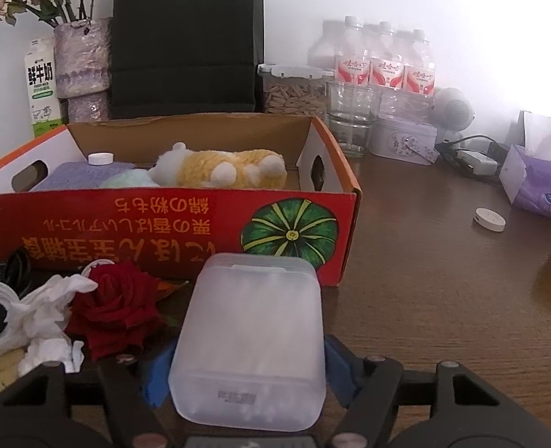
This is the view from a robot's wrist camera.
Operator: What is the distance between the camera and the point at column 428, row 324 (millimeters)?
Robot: 203
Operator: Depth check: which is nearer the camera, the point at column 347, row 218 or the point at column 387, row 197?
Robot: point at column 347, row 218
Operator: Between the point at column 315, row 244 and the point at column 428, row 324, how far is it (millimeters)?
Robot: 94
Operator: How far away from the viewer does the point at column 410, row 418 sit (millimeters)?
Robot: 136
